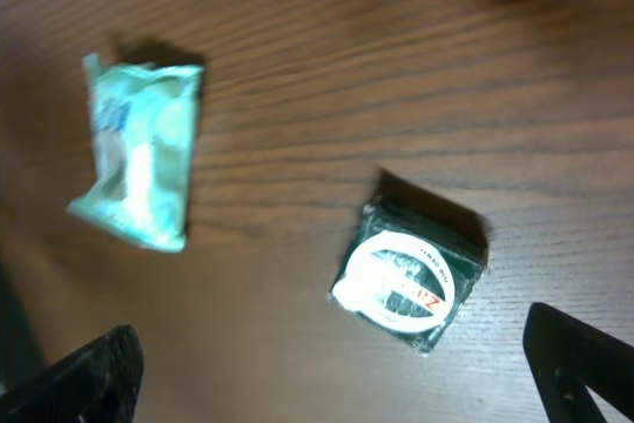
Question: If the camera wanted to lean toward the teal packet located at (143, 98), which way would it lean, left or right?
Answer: Left

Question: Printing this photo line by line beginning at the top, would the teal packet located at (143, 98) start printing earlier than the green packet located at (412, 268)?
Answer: Yes

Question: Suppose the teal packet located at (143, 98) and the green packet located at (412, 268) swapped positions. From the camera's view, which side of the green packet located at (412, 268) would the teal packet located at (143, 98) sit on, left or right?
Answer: Right

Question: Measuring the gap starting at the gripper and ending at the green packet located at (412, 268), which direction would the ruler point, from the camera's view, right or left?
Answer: Right

